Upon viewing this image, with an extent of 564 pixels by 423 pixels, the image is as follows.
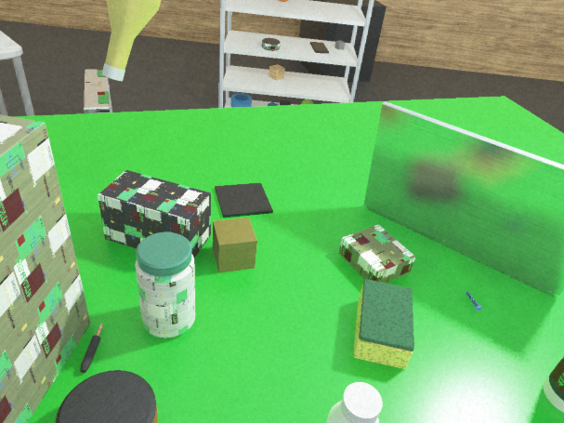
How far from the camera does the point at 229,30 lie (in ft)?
7.62

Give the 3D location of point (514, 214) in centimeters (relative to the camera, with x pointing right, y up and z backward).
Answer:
(30.1, -0.4, -59.9)

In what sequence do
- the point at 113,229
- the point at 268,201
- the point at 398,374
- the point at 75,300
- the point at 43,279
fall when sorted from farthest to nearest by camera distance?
the point at 268,201
the point at 113,229
the point at 398,374
the point at 75,300
the point at 43,279

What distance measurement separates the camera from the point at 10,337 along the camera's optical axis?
0.38 m

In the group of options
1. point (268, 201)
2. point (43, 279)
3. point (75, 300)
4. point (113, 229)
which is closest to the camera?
point (43, 279)

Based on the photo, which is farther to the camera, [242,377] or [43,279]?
[242,377]

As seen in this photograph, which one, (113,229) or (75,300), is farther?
(113,229)

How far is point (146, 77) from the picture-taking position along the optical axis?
105.96 inches

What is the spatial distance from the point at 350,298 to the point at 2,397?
0.39 meters

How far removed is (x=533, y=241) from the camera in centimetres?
60.4

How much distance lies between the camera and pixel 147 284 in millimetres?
468

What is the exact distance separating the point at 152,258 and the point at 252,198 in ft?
0.98

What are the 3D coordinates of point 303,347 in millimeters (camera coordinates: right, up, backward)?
(24, -155, -531)

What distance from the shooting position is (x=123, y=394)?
42.8cm

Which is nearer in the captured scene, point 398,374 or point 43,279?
point 43,279

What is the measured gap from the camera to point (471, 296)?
2.043ft

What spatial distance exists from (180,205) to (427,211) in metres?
0.36

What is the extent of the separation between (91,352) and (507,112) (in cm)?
107.6

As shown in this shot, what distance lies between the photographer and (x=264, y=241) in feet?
2.20

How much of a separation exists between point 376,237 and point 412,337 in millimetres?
178

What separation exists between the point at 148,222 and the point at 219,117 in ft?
1.41

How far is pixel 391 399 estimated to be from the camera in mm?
489

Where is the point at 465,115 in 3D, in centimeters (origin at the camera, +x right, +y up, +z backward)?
(44.0, 22.9, -110.3)
